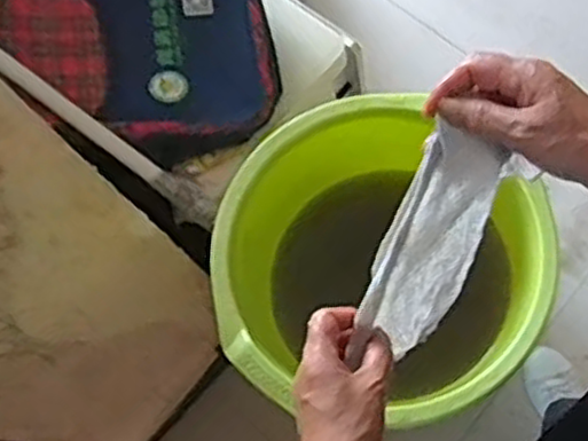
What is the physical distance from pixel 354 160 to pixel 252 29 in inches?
9.53

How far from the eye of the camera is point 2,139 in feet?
2.234

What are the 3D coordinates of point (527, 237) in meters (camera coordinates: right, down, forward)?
(0.279, 0.020, 0.931)

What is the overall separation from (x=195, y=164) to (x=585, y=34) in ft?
3.006

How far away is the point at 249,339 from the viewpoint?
0.897 meters

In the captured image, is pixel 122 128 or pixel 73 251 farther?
pixel 122 128

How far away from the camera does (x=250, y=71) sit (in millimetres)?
1066

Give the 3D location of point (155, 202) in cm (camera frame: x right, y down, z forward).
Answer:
(-16.2, -2.1, 100.3)

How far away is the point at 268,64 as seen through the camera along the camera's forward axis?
1091 millimetres

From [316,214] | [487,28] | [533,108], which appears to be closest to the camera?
[533,108]

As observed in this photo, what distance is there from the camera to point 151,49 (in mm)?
1076

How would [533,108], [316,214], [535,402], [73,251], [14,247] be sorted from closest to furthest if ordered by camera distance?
[533,108] < [14,247] < [73,251] < [316,214] < [535,402]

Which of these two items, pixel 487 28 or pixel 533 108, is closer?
pixel 533 108

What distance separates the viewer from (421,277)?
519mm

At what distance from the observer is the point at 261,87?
1.069 m

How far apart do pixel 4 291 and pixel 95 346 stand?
0.787 ft

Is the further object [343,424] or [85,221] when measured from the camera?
[85,221]

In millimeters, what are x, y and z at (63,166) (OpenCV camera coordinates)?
(-202, -47, 766)

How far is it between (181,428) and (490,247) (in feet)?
1.943

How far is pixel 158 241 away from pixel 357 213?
24.8 centimetres

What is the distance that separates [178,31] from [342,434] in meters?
0.725

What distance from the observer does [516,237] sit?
96.3 cm

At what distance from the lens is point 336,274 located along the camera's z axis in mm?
1058
